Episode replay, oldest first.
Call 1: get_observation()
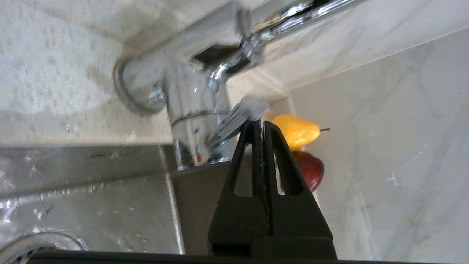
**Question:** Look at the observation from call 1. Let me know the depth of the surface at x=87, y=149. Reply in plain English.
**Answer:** 173 millimetres or so.

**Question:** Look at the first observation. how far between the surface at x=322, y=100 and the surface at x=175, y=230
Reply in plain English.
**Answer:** Looks like 394 millimetres.

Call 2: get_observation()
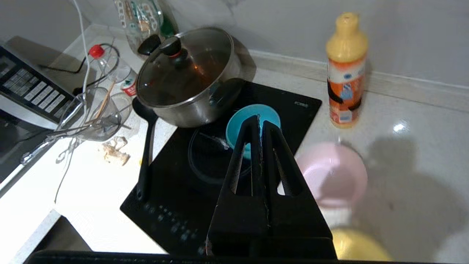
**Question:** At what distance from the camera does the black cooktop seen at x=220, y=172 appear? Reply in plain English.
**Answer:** Estimated at 509 millimetres.

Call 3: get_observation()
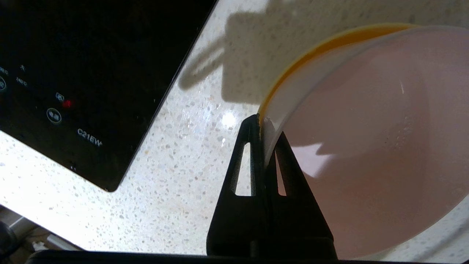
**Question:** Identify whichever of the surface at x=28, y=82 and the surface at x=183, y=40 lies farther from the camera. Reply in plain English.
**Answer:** The surface at x=28, y=82 is farther.

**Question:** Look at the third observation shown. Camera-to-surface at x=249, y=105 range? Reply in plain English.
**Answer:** 176 millimetres.

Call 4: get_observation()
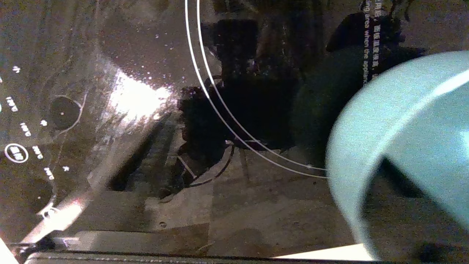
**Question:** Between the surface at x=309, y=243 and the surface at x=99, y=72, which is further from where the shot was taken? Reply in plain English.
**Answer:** The surface at x=309, y=243 sits farther back.

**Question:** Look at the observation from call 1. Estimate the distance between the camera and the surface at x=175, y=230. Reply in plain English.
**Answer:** Around 464 millimetres.

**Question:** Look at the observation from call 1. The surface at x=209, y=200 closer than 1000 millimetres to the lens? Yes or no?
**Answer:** yes

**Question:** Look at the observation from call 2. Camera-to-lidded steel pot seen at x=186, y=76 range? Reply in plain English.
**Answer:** Maybe 574 millimetres.

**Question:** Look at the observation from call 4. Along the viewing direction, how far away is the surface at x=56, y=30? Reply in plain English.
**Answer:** Around 118 millimetres.

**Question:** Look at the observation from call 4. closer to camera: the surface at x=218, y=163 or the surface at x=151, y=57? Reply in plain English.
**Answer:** The surface at x=151, y=57 is nearer the lens.

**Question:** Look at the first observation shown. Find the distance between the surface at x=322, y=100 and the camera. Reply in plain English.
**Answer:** It's about 488 millimetres away.

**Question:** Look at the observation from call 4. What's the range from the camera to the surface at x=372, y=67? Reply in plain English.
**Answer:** Close to 131 millimetres.

